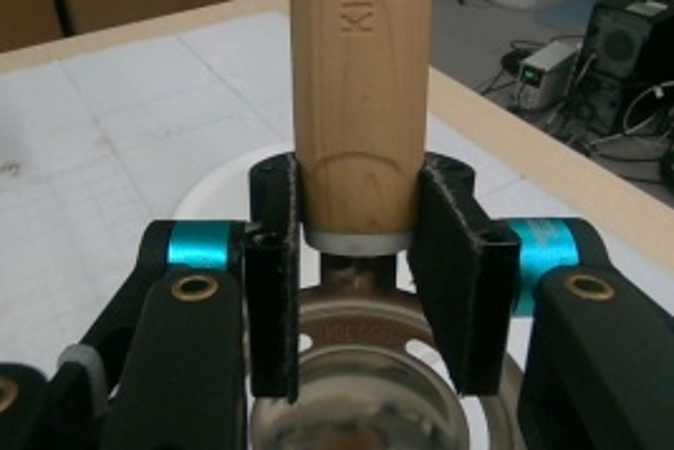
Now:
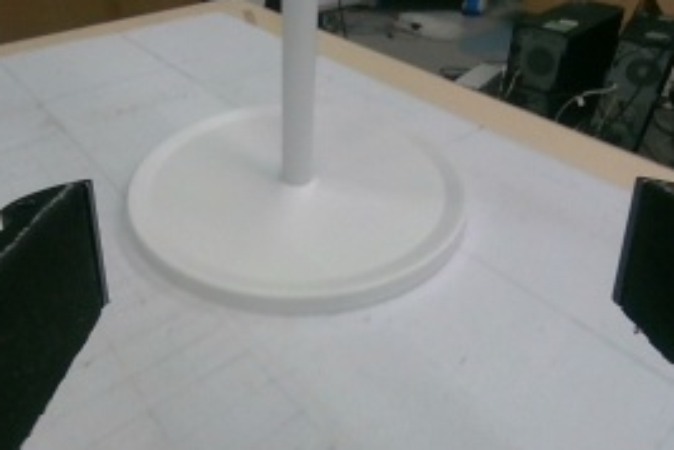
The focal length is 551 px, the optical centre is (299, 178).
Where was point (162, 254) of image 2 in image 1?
hidden
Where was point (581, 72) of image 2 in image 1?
[664, 59]
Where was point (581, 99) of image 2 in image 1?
[660, 90]
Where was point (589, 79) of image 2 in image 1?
[672, 67]
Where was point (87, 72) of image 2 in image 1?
[141, 81]
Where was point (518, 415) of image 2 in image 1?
out of view
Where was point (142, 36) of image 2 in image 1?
[197, 40]
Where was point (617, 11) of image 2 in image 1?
out of view
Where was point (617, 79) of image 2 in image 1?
out of view
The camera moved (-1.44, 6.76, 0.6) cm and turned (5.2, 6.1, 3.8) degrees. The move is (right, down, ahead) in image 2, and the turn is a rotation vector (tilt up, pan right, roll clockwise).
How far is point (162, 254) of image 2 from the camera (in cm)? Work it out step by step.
Same point in image 1: hidden, so can't triangulate
Estimated depth ≈ 28.3 cm
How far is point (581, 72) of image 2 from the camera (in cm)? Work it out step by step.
Same point in image 1: (664, 59)
Lens distortion: small
Without the rotation = (664, 59) rotated by (-5.2, -6.1, -3.8) degrees = (574, 96)
Shift in y = 96 - 72 = 24 px
Pixels from centre = 96 - 178 = -82 px
Depth = (focal length * move down - pixels from centre * move ahead) / shift = (551 * 6.76 - (-82) * 0.6) / 24 = (3724.76 - (-49.2)) / 24 = 3773.96 / 24 = 157.2 cm
